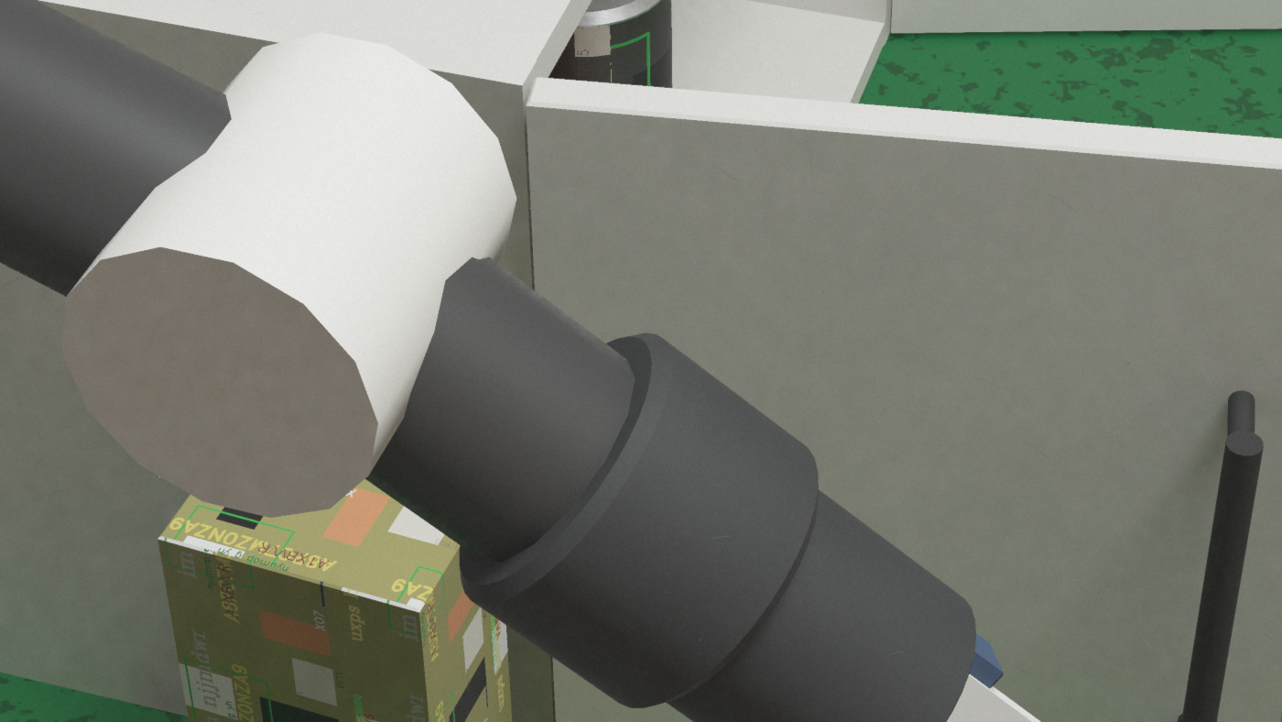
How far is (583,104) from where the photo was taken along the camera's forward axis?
0.864 meters

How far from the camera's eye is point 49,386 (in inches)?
40.18

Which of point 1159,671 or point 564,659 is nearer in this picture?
point 564,659

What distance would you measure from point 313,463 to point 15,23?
0.364ft

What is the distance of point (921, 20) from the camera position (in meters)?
1.433

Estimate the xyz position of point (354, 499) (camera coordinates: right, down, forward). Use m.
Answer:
(-0.092, 0.044, 0.955)

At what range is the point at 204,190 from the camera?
0.582m

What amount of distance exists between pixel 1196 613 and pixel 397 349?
1.457ft

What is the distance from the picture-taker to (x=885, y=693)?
2.103ft

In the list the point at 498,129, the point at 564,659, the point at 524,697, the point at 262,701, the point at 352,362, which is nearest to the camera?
the point at 352,362

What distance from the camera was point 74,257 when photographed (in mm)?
602

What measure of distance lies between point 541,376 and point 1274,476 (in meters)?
0.373

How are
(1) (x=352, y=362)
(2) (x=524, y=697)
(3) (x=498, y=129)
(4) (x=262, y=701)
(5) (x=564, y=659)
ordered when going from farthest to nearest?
(2) (x=524, y=697) → (4) (x=262, y=701) → (3) (x=498, y=129) → (5) (x=564, y=659) → (1) (x=352, y=362)

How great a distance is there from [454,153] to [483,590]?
93 mm

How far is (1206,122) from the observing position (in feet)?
4.548

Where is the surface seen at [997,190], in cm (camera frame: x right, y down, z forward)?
(10.3, -4.9, 85.9)

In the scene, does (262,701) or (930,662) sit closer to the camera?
(930,662)

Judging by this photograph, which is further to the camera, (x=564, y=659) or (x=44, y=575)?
(x=44, y=575)

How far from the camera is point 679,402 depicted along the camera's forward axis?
0.620 metres

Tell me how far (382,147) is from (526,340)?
0.050 meters

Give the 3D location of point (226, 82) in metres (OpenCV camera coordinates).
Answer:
(-0.126, -0.085, 0.906)

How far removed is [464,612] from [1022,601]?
0.593ft

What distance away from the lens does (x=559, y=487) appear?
2.012 ft
